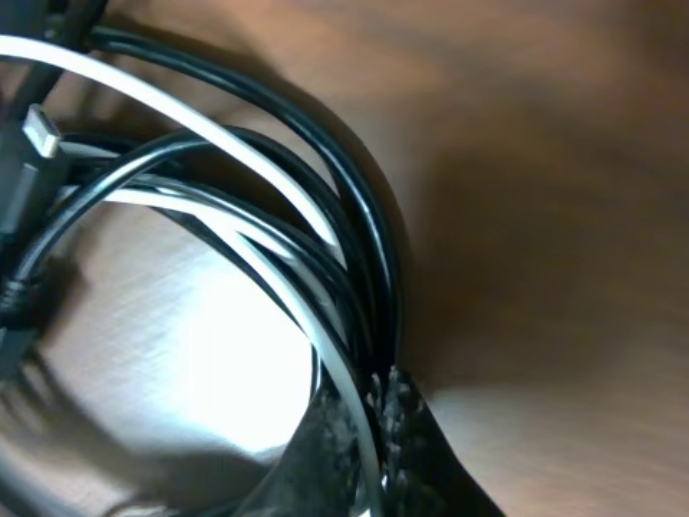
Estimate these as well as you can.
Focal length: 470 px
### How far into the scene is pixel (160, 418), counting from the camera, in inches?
4.5

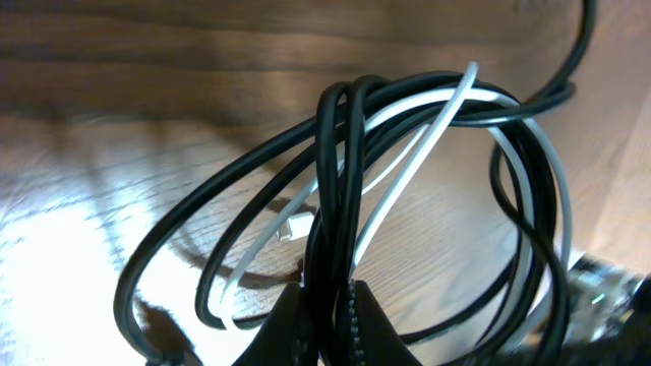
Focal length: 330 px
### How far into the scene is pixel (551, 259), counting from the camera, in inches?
4.6

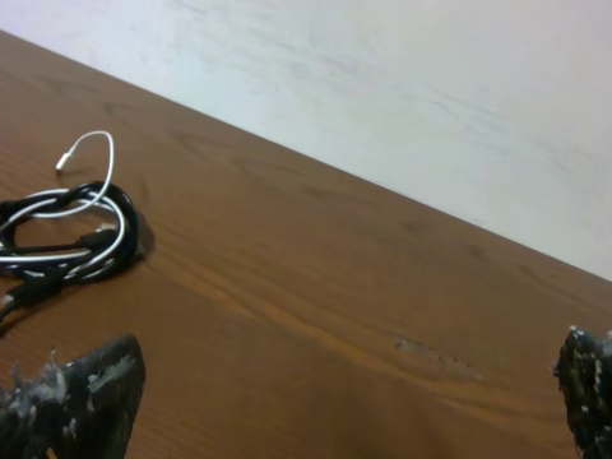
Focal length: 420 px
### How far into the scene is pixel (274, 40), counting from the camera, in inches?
22.3

